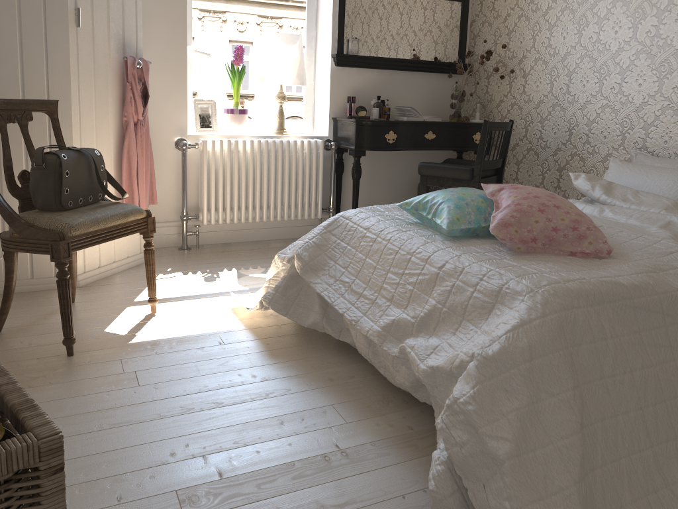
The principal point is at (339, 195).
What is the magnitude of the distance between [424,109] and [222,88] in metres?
1.46

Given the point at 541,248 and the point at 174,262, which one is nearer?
the point at 541,248

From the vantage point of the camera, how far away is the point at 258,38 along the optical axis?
12.9 ft

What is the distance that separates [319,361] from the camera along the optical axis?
210 cm

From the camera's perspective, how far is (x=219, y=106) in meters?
3.89

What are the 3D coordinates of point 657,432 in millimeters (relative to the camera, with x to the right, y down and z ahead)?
(722, 537, 1326)

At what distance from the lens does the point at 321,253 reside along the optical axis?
7.33ft

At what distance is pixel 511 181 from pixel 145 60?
246 centimetres

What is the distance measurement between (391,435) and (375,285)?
47 centimetres

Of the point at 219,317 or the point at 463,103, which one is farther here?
the point at 463,103

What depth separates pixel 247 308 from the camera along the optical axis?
243cm

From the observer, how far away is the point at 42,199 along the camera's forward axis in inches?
84.2

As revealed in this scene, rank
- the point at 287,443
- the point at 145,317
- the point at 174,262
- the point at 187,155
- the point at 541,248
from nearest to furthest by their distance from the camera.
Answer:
the point at 287,443, the point at 541,248, the point at 145,317, the point at 174,262, the point at 187,155

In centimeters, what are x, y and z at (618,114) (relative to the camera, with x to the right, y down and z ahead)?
(154, -45, 322)

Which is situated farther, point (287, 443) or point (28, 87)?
point (28, 87)

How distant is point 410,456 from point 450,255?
1.82 feet

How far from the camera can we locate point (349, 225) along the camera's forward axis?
2.24 metres

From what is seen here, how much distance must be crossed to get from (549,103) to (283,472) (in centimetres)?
293

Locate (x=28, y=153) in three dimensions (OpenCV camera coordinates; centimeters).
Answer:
(-127, -17, 239)

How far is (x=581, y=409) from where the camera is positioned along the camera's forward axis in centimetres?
123

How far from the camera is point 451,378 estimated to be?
1.40m

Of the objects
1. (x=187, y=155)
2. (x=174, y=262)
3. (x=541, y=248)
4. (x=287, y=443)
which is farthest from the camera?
(x=187, y=155)

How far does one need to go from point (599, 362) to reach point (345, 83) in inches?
116
